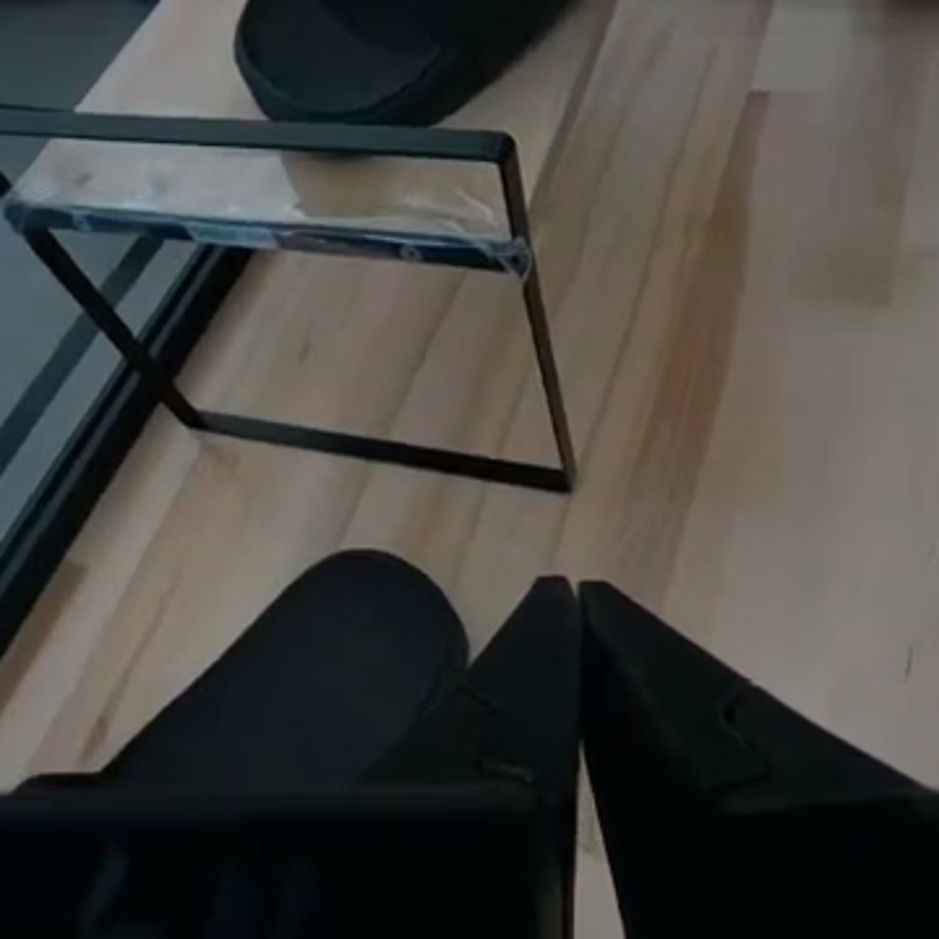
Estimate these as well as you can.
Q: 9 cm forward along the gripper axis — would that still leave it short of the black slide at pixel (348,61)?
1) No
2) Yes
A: 2
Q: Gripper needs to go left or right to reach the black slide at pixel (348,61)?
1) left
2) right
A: 1
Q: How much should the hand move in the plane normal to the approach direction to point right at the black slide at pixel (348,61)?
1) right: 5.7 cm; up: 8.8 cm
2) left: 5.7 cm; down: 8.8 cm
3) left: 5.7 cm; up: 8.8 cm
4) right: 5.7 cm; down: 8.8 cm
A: 3
